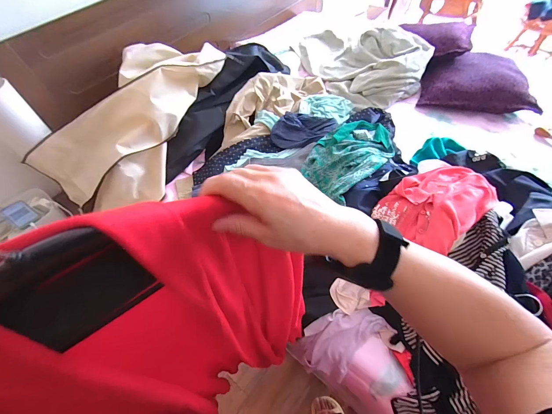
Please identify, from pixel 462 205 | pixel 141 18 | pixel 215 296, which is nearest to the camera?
pixel 215 296

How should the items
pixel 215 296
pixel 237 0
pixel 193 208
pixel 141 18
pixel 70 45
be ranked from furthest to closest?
pixel 237 0 → pixel 141 18 → pixel 70 45 → pixel 215 296 → pixel 193 208

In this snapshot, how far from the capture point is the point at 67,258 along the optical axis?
187 mm

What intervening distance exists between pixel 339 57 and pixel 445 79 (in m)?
0.550

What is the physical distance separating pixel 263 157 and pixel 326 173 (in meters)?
0.284

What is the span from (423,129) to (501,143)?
0.880 feet

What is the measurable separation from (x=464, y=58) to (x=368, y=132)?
662 millimetres

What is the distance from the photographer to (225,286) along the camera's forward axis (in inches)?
13.02

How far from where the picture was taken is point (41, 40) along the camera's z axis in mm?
948

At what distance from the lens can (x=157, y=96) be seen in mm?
1005

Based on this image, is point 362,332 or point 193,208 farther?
point 362,332

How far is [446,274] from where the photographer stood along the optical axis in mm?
229

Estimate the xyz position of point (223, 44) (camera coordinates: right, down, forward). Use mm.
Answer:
(-273, -843, 1421)

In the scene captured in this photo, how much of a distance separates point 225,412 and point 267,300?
891 millimetres

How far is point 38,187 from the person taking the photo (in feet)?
3.676

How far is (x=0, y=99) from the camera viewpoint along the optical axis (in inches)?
33.41

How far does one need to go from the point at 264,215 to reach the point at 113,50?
1317 mm

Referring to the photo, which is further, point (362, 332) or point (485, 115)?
point (485, 115)

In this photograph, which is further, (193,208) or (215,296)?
(215,296)

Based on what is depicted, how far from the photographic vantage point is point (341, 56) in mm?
1469

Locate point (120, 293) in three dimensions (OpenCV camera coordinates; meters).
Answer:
(-0.144, 0.080, 0.253)

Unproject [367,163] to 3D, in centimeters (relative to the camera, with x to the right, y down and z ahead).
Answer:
(29.0, -13.7, 86.6)

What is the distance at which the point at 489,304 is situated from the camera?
224 millimetres
